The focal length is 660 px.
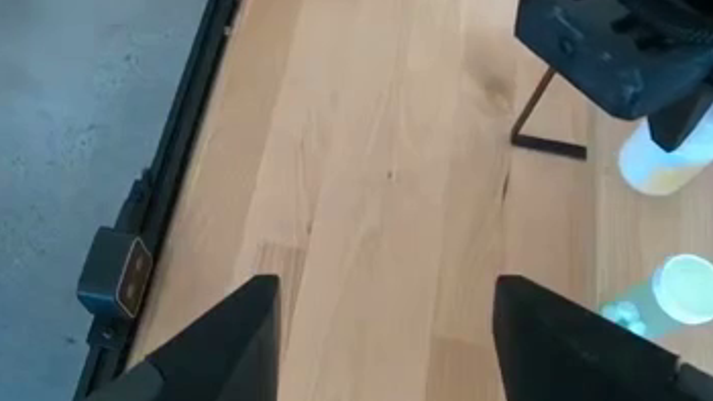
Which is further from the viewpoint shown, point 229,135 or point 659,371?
point 229,135

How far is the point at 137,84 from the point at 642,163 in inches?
49.17

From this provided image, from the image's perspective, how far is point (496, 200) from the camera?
50.2 centimetres

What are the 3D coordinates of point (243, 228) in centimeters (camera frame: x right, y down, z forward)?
(-8.1, 2.0, 46.8)

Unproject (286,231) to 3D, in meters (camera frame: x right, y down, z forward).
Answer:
(-0.050, 0.022, 0.471)

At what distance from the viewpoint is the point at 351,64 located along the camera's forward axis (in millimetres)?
540

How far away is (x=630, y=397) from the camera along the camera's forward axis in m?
0.068

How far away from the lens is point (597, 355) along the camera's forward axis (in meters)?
0.077

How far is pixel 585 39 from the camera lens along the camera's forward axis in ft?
0.643

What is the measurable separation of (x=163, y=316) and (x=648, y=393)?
40.4cm

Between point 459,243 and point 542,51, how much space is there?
0.282m

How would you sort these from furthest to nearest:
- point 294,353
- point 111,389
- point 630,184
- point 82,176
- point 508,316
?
point 82,176 → point 294,353 → point 630,184 → point 508,316 → point 111,389

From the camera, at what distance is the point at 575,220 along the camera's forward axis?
1.652ft

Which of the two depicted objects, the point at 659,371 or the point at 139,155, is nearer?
the point at 659,371

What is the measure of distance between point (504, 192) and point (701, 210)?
0.564ft

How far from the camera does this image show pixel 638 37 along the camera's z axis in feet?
0.626

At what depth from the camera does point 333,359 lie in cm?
43.6

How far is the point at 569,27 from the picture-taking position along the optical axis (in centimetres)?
19.9

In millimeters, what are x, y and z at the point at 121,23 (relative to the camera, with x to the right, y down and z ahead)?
(-527, -397, 1453)

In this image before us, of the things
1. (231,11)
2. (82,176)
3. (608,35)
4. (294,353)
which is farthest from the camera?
(82,176)

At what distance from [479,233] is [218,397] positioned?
0.434 m

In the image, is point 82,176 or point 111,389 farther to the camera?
point 82,176

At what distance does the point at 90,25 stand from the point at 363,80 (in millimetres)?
1125
